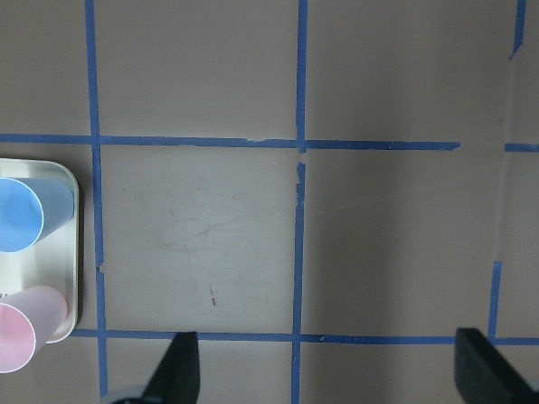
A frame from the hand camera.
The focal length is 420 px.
Measured left/right from the fingertips, the IKEA cup at (x=27, y=211) sits 316 mm to the left.
By my estimate, the IKEA cup at (x=27, y=211) is 477 mm from the camera.
